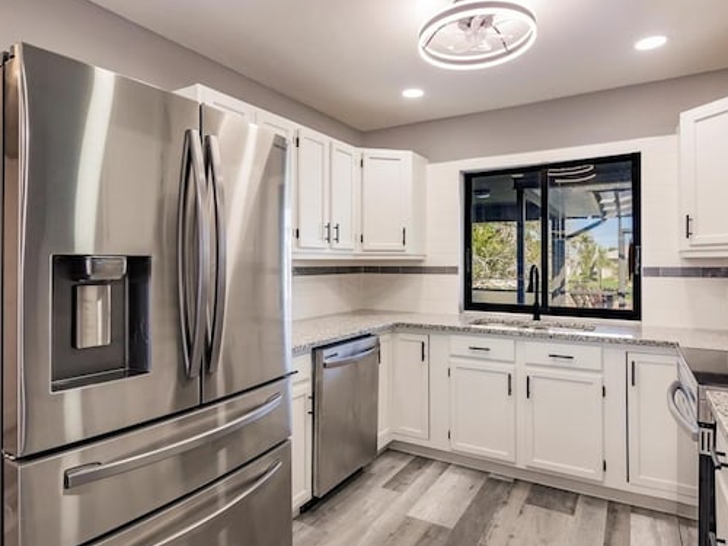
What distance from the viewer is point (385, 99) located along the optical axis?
3455 millimetres

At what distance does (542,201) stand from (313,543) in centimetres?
275

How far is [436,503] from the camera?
263 centimetres

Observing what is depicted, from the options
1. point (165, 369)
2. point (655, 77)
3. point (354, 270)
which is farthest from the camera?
point (354, 270)

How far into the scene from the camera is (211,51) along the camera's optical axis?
268 centimetres

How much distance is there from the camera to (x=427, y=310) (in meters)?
3.89

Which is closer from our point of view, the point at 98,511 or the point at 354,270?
the point at 98,511

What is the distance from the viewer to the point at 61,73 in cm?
112

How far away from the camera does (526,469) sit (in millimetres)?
2901

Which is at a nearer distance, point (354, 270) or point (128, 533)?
point (128, 533)

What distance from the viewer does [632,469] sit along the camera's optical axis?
2589 millimetres

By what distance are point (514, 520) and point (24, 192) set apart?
258cm

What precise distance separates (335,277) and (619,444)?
229 centimetres

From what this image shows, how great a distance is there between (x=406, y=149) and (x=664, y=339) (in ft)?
8.14

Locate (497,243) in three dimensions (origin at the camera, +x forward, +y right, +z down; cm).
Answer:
(372, 107, -24)

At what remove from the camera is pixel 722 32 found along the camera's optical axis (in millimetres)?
2438

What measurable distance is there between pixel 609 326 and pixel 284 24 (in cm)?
269

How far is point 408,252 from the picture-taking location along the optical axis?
11.9 ft

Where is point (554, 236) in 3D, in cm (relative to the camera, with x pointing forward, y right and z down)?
(349, 143, -28)

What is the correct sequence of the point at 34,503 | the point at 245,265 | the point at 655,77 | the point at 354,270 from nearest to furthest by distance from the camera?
the point at 34,503 < the point at 245,265 < the point at 655,77 < the point at 354,270

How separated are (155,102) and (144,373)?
77 centimetres

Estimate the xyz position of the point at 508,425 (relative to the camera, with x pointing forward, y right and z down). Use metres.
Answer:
(2.93, 0.92, 0.97)

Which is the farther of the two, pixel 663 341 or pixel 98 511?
pixel 663 341
